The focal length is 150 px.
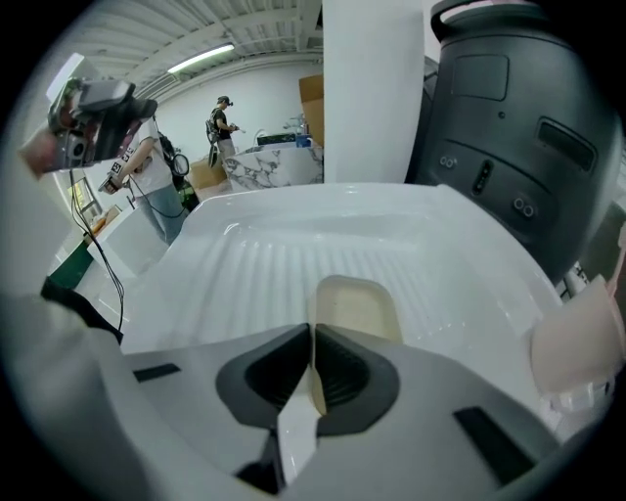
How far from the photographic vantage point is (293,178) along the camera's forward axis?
0.674 m

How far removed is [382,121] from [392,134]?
4.7 centimetres

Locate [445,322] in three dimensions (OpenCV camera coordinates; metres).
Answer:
(0.133, 0.071, 0.113)

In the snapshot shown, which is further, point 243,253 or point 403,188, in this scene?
point 403,188

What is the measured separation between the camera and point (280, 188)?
0.718ft

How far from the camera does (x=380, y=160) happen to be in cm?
37.5

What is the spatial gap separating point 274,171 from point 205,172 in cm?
350.2

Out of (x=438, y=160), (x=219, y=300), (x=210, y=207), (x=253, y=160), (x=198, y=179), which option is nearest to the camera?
(x=219, y=300)

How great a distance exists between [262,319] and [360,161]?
445 mm

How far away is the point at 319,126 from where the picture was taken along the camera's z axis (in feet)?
3.819

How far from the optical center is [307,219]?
198mm

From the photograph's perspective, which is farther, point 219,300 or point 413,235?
point 413,235

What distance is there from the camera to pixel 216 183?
2953 mm

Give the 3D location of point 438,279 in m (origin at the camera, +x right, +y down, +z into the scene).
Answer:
(0.149, 0.032, 0.146)

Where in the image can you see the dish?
(359,304)

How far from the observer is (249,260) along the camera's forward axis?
0.166m

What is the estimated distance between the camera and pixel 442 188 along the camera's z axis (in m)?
0.231

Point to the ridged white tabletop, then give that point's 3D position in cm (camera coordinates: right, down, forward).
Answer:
[245,265], at (-8.0, 1.5, 16.1)

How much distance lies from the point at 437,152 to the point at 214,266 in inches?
23.03
